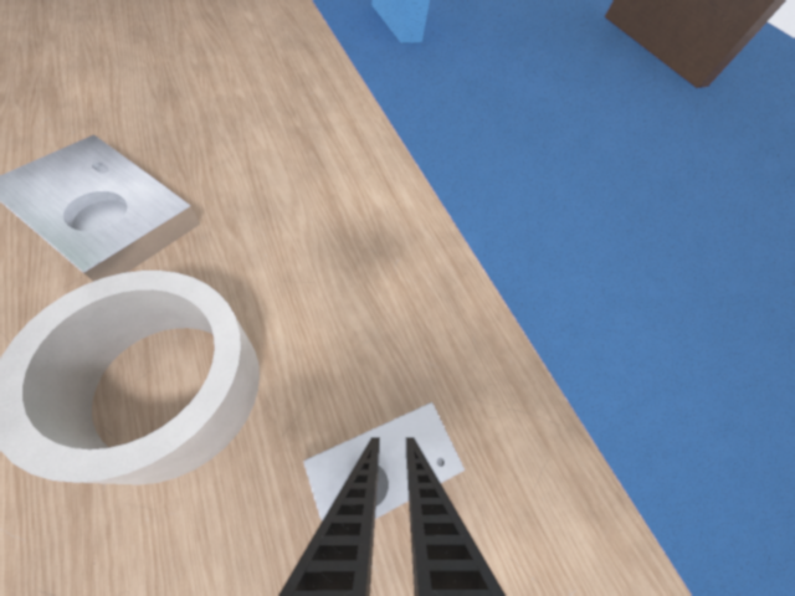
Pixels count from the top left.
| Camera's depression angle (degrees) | 59 degrees |
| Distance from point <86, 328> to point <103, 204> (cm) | 11 centimeters |
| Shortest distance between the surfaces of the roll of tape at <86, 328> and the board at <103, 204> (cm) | 4 centimeters |
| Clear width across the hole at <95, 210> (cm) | 4 centimeters |
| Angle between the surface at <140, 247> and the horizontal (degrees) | 90 degrees |
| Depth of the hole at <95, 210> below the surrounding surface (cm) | 1 centimeter |
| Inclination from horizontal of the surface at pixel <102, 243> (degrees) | 0 degrees |
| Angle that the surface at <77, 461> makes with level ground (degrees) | 0 degrees |
